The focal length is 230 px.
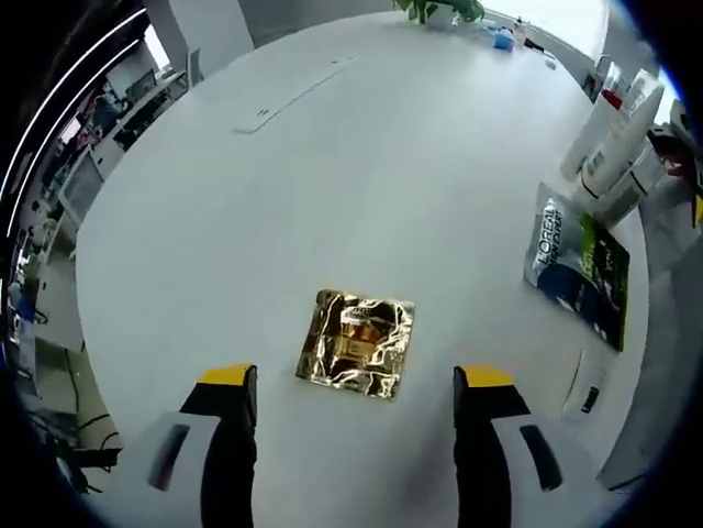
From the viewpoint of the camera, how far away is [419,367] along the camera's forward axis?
131 millimetres

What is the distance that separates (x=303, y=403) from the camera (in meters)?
0.13

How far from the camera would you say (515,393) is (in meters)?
0.07

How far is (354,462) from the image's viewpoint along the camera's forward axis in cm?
11.0

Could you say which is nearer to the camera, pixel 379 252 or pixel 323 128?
pixel 379 252

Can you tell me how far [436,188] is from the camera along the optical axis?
0.583ft

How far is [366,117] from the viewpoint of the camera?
22.6 cm

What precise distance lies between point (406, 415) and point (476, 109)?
335 mm

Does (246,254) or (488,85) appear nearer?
(246,254)

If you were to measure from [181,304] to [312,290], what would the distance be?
0.13m

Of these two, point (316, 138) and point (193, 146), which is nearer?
point (316, 138)

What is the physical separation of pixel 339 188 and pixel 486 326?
0.507 ft

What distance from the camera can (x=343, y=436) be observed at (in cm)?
11.9

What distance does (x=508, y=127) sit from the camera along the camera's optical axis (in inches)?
8.13

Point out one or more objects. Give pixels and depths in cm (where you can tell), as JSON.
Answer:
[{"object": "gold foil sachet", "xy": [357, 342], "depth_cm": 14.0}, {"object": "round white table", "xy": [330, 165], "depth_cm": 20.0}, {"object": "skincare bottles", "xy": [615, 138]}, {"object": "potted plant", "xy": [437, 9]}]

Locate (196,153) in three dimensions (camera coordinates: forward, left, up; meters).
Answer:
(0.253, 0.235, 0.162)

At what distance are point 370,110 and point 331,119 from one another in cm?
4.8

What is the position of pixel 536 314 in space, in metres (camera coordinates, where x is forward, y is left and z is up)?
(0.130, -0.133, -0.037)
